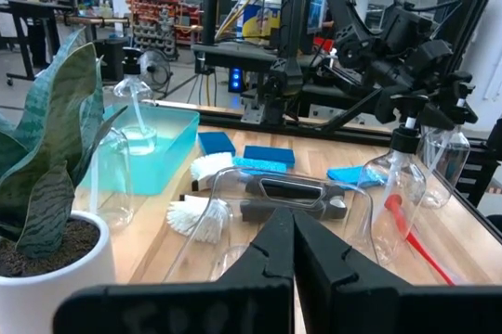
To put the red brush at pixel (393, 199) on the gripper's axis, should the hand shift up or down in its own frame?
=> It's down in the gripper's frame.
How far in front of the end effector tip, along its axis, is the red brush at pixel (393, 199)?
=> 0.23 m from the fingertips.
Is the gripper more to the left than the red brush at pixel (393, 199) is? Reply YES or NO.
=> YES
